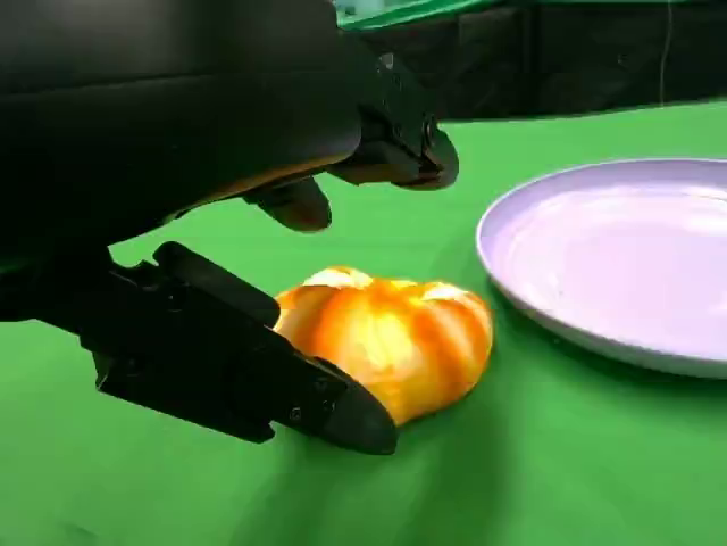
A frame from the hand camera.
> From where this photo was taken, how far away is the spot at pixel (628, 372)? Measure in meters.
0.184m
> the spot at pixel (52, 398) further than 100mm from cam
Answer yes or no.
yes
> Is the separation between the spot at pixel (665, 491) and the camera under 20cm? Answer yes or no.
yes
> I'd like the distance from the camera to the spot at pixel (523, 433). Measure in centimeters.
16.8cm
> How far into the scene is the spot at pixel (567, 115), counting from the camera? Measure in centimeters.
87.3cm
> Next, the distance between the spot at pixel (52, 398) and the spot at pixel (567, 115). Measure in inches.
36.5in
